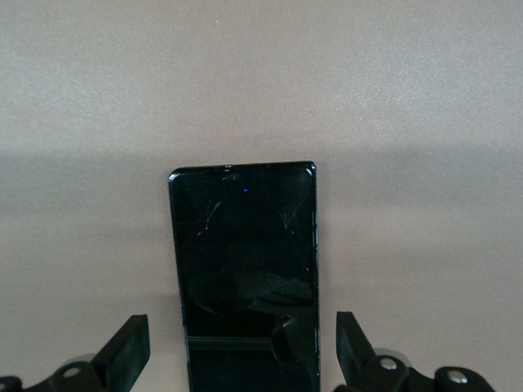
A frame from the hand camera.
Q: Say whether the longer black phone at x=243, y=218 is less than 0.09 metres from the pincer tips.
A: yep
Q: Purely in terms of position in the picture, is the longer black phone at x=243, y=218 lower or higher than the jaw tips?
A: higher
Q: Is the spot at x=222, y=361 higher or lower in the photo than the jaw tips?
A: lower
